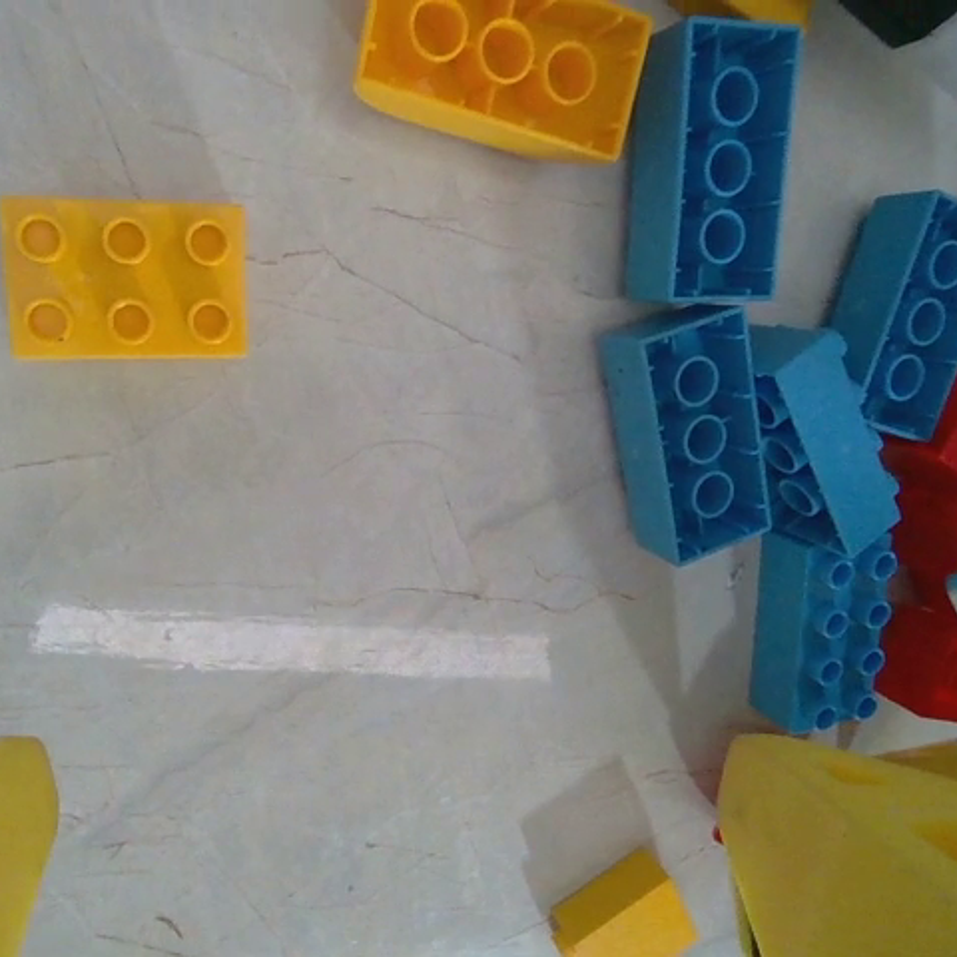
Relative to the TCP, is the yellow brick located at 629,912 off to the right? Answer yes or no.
yes
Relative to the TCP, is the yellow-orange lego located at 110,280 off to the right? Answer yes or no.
no
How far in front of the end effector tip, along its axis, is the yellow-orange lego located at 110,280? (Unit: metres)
0.092 m
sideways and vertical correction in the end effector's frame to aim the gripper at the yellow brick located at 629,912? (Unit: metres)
0.079 m to the right; 0.162 m down
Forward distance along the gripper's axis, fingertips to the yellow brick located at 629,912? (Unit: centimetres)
9.5 cm
